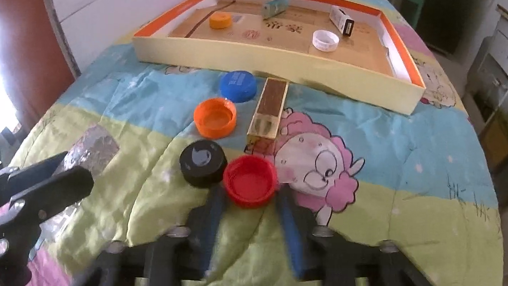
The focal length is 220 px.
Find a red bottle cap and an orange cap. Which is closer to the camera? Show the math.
Red bottle cap: at (250, 178), depth ≈ 12.9 cm
Orange cap: at (220, 20), depth ≈ 25.0 cm
Comparison: 12.9 < 25.0
Closer: red bottle cap
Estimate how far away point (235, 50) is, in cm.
18.2
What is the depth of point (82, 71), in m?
0.235
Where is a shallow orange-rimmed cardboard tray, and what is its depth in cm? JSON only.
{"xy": [377, 78], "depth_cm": 15.7}
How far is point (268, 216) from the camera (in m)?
0.118
